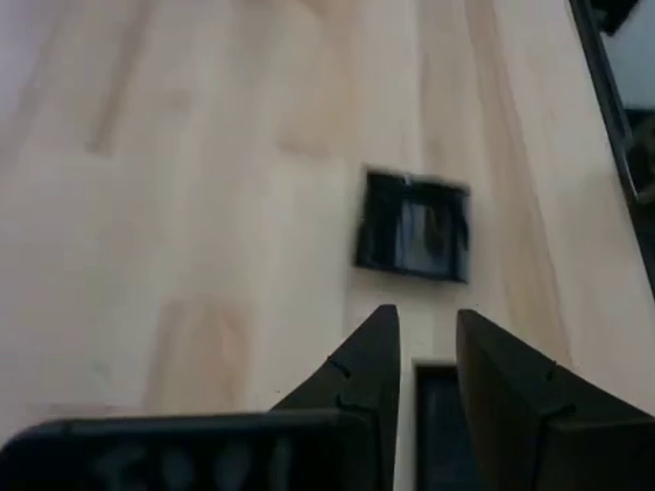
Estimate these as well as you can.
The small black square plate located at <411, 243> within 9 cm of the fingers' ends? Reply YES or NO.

NO.

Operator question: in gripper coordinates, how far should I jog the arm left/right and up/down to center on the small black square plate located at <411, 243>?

0.1 cm to the left, then 2.1 cm down.

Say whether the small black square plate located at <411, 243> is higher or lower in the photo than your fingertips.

Higher.

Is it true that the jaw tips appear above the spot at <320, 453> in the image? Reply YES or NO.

YES.

